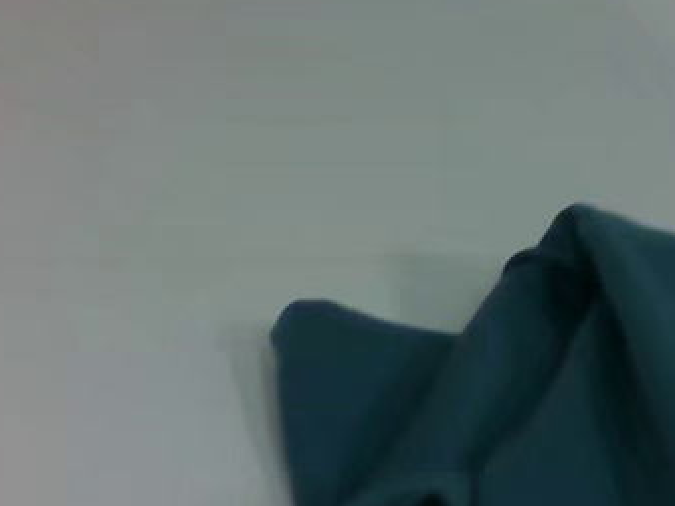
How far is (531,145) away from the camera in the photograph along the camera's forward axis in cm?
45.7

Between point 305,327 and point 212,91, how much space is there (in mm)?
142

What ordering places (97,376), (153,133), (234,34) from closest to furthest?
(97,376) → (153,133) → (234,34)

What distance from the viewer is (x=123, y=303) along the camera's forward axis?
32.9 centimetres

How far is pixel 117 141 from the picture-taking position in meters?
0.40

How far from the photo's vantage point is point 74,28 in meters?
0.46

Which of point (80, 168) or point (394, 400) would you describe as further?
point (80, 168)

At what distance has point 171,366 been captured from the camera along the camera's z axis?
310 mm

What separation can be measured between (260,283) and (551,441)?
3.95 inches

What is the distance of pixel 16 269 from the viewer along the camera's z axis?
0.33m

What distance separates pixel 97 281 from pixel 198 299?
0.092ft

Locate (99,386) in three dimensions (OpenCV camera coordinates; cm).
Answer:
(-5.9, 3.3, 29.8)

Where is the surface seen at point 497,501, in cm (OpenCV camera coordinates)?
(3.7, 5.7, 27.6)

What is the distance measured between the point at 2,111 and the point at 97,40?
0.229 ft

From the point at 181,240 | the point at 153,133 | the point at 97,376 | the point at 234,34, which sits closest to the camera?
the point at 97,376

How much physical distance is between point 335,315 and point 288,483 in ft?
0.21

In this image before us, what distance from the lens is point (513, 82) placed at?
1.650ft

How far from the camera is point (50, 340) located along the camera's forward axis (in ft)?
1.01

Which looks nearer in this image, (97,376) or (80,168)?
(97,376)

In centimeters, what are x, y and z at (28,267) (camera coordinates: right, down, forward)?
(-8.5, 0.4, 33.3)

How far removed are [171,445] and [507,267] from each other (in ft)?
0.41

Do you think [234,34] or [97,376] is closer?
[97,376]

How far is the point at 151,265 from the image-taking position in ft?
1.13
